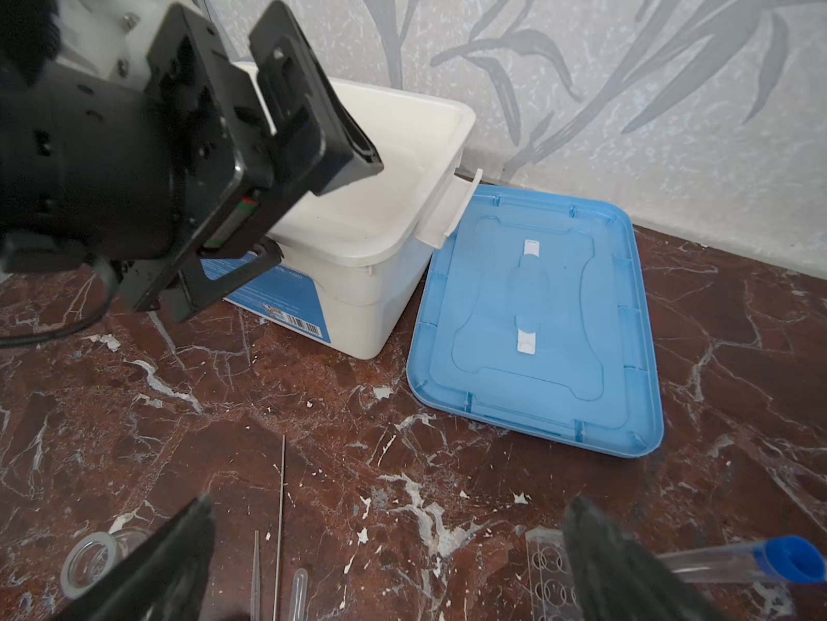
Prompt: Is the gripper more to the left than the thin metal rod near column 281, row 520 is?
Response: no

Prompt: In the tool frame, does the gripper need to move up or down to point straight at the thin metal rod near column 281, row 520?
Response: down

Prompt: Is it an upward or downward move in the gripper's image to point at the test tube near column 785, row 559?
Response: down

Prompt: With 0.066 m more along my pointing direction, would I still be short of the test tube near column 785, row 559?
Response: no

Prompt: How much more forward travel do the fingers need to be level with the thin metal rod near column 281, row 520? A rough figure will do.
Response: 0.14 m

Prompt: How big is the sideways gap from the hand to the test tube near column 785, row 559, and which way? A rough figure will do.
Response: right by 0.18 m

